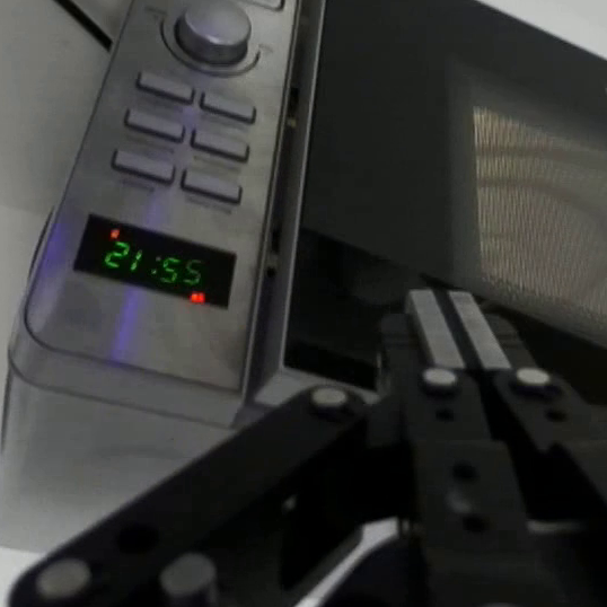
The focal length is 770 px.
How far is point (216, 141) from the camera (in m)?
0.31
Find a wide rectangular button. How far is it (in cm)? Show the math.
Position in the image: (126, 161)
Edge pixels: (112, 158), (173, 174)
Apparent span = sqrt((173 - 112)^2 + (174 - 158)^2) = 63 px
Actual span ≈ 2.3 cm
Depth = focal length * actual span / apparent span = 770 * 2.3 / 63 = 28.1 cm
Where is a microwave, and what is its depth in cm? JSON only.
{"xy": [487, 167], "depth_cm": 33.4}
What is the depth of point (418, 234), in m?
0.30
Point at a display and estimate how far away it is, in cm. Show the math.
Position in the image: (126, 254)
Edge pixels: (81, 241), (231, 283)
Apparent span = sqrt((231 - 81)^2 + (283 - 241)^2) = 156 px
Actual span ≈ 5.4 cm
Depth = focal length * actual span / apparent span = 770 * 5.4 / 156 = 26.7 cm
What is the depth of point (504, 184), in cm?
33.2
